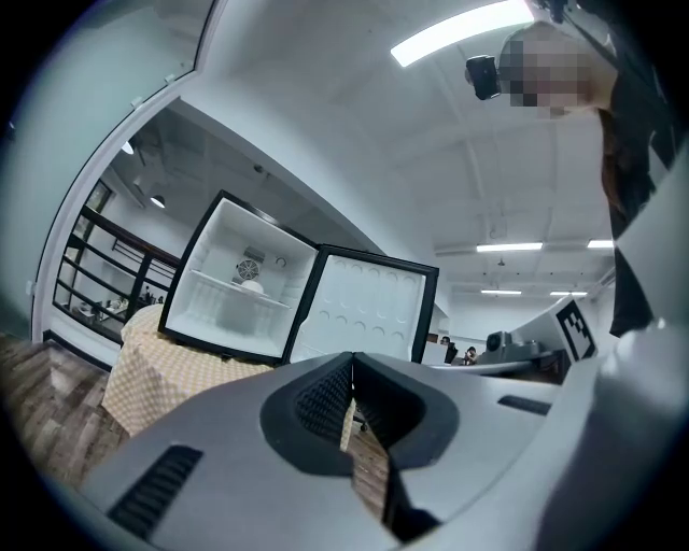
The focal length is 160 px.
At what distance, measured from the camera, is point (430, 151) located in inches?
71.87

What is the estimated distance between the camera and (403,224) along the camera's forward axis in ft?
8.944

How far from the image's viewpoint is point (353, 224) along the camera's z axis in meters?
1.973

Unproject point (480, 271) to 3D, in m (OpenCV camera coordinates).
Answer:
(3.647, -0.101, 3.702)

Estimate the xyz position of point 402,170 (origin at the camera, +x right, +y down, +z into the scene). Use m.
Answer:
(0.889, -1.687, 2.274)

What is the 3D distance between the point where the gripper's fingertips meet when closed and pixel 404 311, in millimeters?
406

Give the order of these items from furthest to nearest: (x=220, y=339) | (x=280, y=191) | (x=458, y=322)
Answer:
(x=458, y=322) > (x=280, y=191) > (x=220, y=339)

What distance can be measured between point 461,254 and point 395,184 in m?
2.349

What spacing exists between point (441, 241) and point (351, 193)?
109.42 inches

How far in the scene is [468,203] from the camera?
7.822ft

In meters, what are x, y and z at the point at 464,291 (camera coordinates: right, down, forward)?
(3.932, 0.525, 4.733)

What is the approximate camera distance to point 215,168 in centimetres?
197.2

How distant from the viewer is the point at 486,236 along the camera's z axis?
2.852m

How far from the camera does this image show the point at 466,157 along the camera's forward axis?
1.690 m

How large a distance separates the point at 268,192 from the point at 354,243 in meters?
1.945

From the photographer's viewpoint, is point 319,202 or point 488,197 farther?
point 488,197

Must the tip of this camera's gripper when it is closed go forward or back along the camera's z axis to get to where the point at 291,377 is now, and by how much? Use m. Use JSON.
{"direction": "back", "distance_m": 0.040}

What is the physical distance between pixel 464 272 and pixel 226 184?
595.4 cm

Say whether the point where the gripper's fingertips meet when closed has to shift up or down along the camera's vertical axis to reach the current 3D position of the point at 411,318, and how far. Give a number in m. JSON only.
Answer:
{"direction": "down", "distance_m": 0.076}

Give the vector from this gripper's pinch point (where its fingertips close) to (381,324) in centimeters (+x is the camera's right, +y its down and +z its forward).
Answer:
(9.8, 9.6, 36.7)

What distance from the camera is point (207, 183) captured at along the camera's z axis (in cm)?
219.2

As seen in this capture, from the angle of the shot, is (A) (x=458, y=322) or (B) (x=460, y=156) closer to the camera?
(B) (x=460, y=156)

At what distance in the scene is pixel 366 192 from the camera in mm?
2079

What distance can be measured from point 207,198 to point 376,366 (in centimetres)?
401.6

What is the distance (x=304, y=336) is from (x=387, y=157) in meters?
2.716

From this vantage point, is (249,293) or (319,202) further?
(319,202)

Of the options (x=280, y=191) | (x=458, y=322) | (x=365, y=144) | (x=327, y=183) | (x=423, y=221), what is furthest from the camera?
(x=458, y=322)
